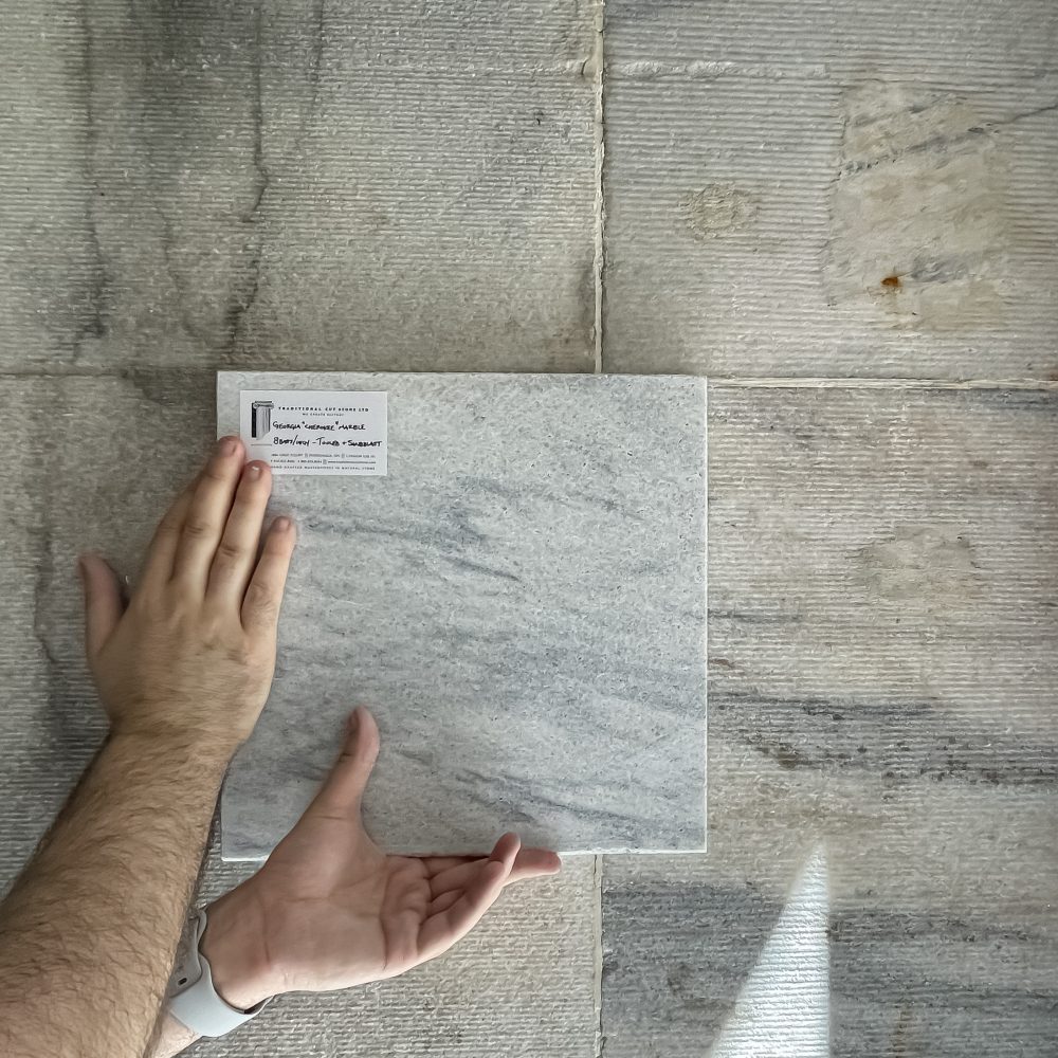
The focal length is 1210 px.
distance camera to the marble tile sample: 76 centimetres
point (188, 178) camera distance: 76 centimetres
Euclidean the marble tile sample at (496, 618)–point (758, 601): 17 centimetres
Distance (point (194, 843), point (881, 104)): 63 centimetres
